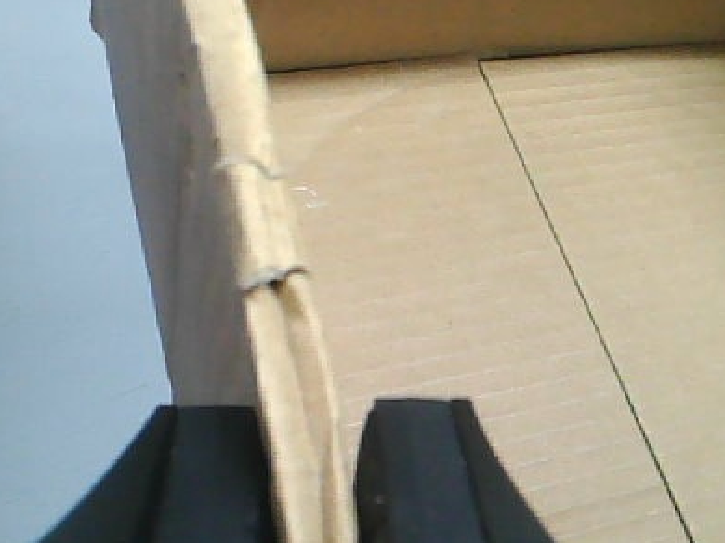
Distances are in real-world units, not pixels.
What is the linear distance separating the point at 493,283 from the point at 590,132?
90mm

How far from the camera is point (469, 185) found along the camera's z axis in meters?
0.357

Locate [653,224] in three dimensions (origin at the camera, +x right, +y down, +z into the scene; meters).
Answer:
(0.113, -0.019, 0.371)

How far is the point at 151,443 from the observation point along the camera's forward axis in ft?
0.315

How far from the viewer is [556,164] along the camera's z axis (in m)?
0.373

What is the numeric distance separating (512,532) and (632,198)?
1.011ft

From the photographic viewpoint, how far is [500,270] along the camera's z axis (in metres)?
0.342

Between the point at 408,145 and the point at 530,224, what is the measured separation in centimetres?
5.6

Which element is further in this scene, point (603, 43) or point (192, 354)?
point (603, 43)

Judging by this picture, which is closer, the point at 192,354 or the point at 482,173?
the point at 192,354

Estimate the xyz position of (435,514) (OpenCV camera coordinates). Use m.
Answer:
(0.007, 0.022, 0.087)

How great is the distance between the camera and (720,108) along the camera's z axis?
1.344 feet

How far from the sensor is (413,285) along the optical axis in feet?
1.095

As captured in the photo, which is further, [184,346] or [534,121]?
[534,121]

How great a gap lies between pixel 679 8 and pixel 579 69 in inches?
1.84

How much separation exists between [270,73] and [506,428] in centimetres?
16.2

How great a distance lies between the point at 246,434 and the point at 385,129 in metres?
0.276

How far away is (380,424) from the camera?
9.9cm

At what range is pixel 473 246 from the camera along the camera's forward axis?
34.5cm

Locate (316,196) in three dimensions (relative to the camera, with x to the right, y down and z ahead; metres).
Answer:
(-0.017, -0.029, 0.348)

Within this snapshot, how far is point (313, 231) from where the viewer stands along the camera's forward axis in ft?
1.121
